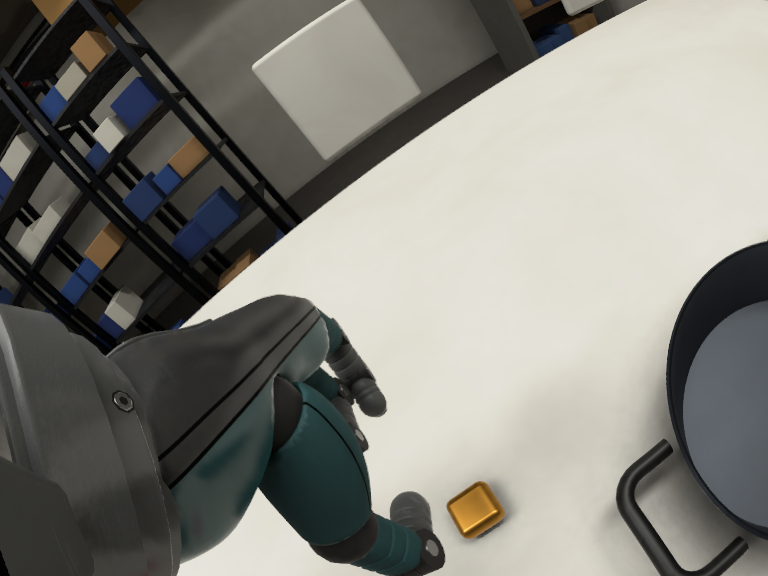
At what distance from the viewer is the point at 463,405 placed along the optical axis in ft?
0.91

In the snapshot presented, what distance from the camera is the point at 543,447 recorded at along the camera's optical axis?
22.0cm

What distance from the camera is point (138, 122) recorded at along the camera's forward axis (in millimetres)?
1665

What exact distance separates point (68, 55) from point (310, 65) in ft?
6.75

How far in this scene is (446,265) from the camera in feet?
1.30

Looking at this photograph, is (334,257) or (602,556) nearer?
(602,556)

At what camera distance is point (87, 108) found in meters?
1.72

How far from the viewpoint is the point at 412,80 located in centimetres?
122.2

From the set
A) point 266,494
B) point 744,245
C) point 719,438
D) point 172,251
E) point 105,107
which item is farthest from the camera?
point 105,107

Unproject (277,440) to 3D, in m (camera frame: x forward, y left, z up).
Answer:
(0.080, 0.024, -0.035)

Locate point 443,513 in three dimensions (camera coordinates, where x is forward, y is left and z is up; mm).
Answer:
(226, -41, -154)

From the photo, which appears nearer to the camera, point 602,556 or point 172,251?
point 602,556

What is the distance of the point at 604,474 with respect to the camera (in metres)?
0.18

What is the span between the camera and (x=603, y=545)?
15.6 centimetres

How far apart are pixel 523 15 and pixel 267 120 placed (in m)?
2.44

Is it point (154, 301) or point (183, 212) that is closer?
point (154, 301)

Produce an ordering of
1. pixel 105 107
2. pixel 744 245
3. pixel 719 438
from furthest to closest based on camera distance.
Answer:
pixel 105 107, pixel 744 245, pixel 719 438

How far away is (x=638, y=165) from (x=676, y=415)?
28.9 centimetres

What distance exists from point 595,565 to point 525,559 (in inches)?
1.71

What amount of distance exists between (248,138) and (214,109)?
1.480 feet

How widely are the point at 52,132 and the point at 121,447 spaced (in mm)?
2475

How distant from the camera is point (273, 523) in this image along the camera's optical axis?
0.957 ft

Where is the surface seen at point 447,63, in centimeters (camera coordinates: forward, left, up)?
(341.1, -65.4, 231.1)
